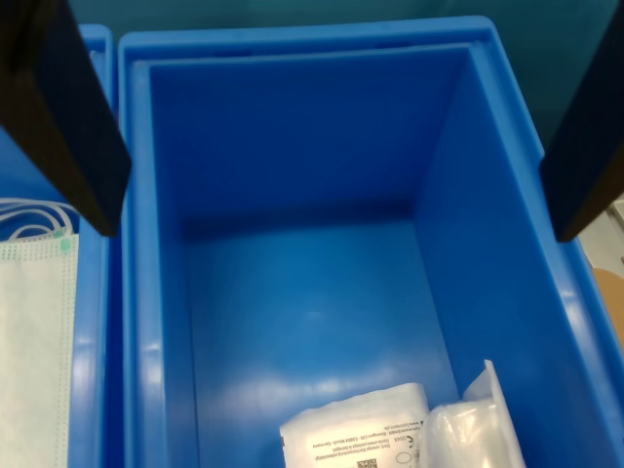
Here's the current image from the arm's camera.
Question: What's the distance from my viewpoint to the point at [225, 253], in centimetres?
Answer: 32.6 centimetres.

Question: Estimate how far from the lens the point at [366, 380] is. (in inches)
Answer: 11.7 inches.

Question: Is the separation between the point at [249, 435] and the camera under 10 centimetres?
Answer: No.

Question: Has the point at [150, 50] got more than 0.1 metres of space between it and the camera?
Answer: Yes.

